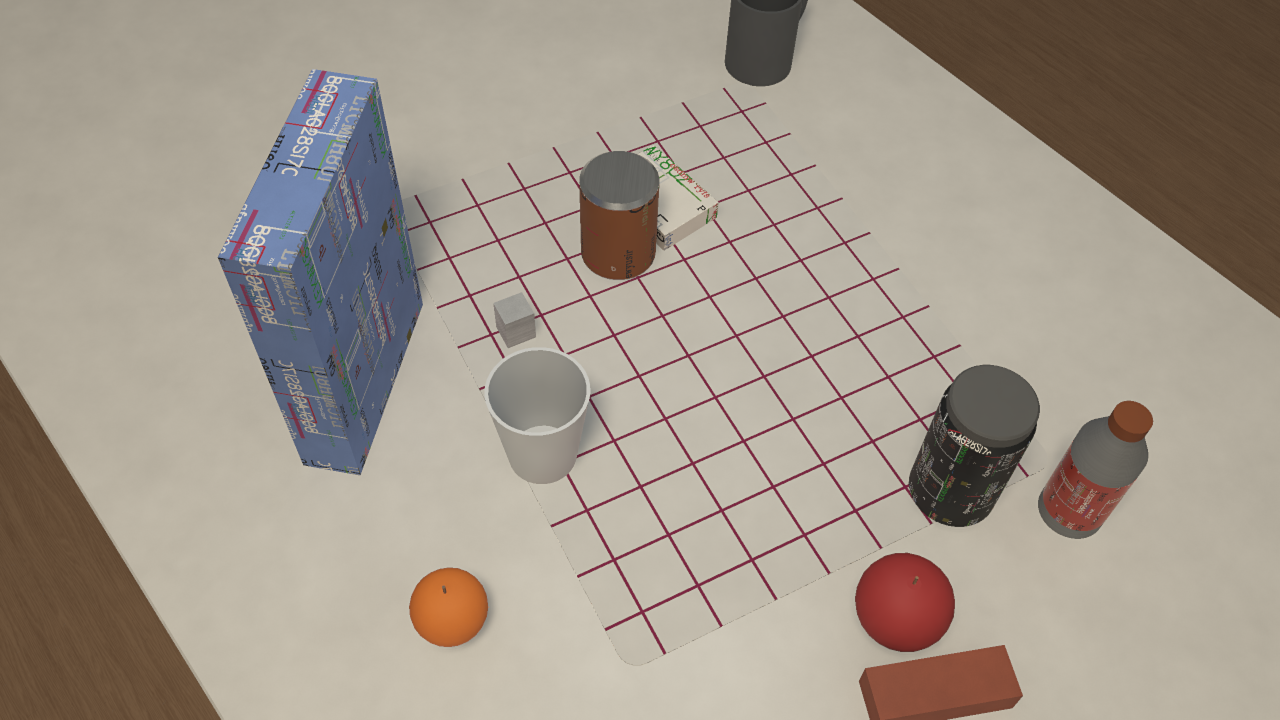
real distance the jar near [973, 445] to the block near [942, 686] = 19 cm
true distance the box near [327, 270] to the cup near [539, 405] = 25 cm
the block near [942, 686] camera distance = 93 cm
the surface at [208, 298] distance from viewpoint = 116 cm
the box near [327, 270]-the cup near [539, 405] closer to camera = the box
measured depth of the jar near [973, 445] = 94 cm
